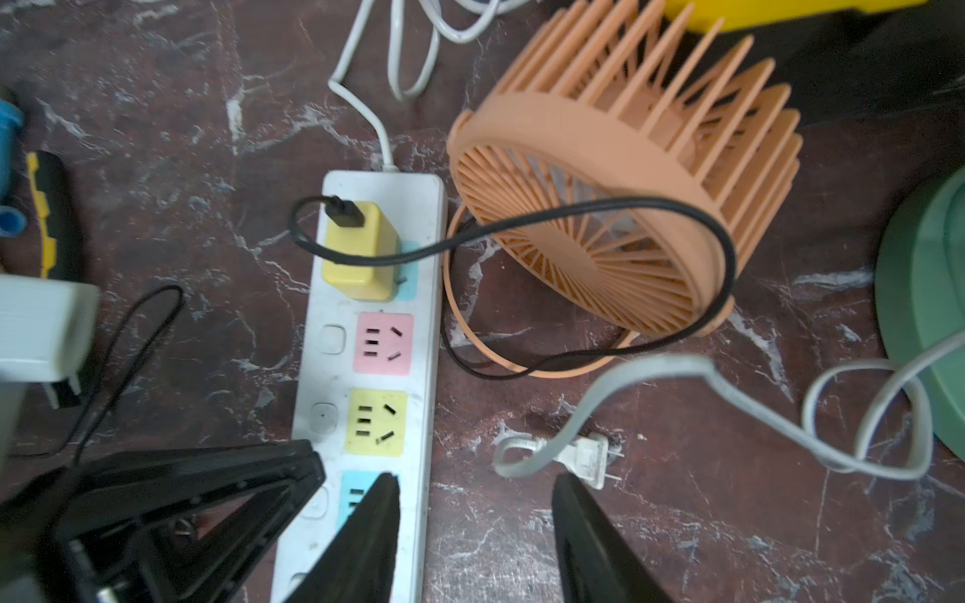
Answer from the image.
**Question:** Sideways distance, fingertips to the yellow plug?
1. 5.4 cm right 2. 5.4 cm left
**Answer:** 2

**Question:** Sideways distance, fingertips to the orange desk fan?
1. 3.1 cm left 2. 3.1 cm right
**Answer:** 2

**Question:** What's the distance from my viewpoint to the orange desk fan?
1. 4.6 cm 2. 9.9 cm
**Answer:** 2

